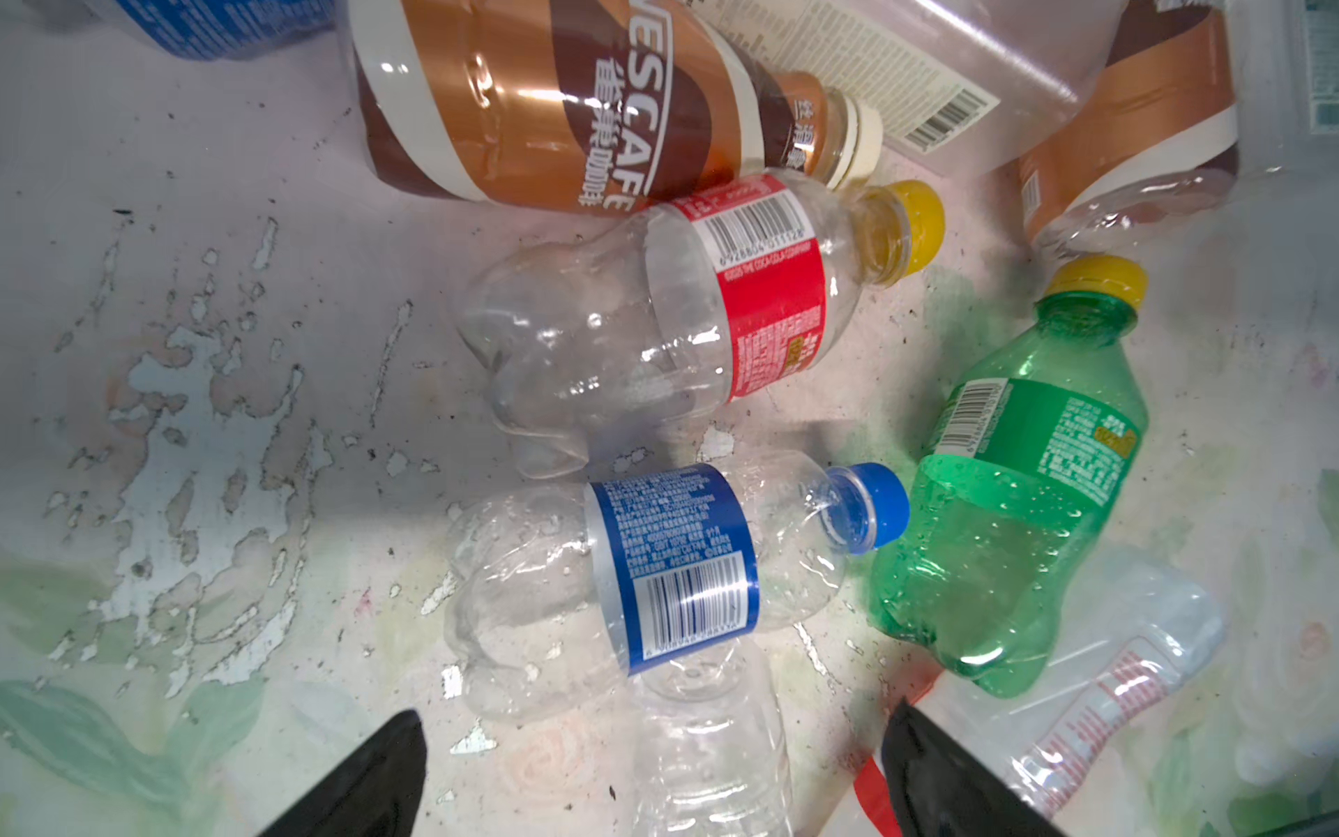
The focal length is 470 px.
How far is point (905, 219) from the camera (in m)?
0.15
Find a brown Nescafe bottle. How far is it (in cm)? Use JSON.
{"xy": [574, 106], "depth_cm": 12.0}
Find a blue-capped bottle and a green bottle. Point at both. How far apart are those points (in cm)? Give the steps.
Blue-capped bottle: pixel (621, 573), depth: about 13.0 cm
Green bottle: pixel (1043, 423), depth: about 16.1 cm
Difference across the image: about 15.0 cm
Depth difference = 16.1 - 13.0 = 3.1 cm
Total distance = sqrt(difference across the image^2 + depth difference^2) = sqrt(15.0^2 + 3.1^2) = 15.3 cm
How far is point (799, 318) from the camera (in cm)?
13.3
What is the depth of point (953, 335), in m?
0.21
